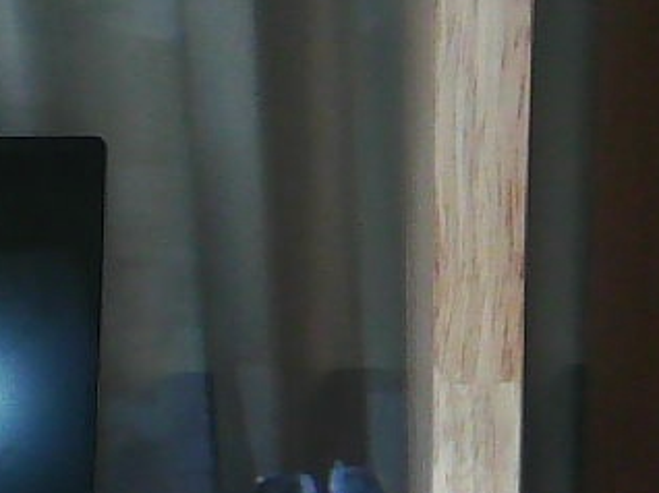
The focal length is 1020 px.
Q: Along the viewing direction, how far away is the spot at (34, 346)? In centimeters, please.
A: 51.0 centimeters
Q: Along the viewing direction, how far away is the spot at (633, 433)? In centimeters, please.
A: 60.5 centimeters
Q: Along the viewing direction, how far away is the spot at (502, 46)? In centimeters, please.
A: 24.6 centimeters
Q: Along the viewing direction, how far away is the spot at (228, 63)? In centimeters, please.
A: 60.9 centimeters
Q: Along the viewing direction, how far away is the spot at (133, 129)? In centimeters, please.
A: 60.6 centimeters
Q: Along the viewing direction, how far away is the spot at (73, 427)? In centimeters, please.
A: 50.3 centimeters
